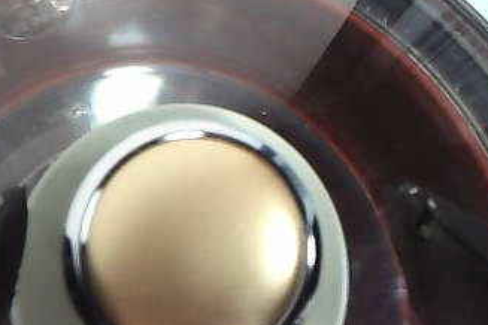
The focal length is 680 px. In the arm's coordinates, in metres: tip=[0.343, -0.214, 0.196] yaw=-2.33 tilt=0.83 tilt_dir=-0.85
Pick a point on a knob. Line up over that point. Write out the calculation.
Knob: at (196, 252)
Where the gripper would land: (210, 206)
Offset right in the picture ≈ -0.004 m
Offset up in the picture ≈ -0.011 m
Picture right, in the arm's axes = (cos(yaw), sin(yaw)) = (cos(-2.33), sin(-2.33)) = (-0.688, -0.725)
Picture up, in the arm's axes = (-sin(yaw), cos(yaw)) = (0.725, -0.688)
Move = offset right × picture right + offset up × picture up = -0.004 × (-0.688, -0.725) + (-0.011) × (0.725, -0.688) = (-0.005, 0.010) m
New position = tip + move = (0.343, -0.214) + (-0.005, 0.010) = (0.338, -0.204) m
Distance to move = √((-0.005)² + 0.010²) = 0.011 m
Lined up to begin with (within 0.02 m)? 0.011 < 0.02, so yes
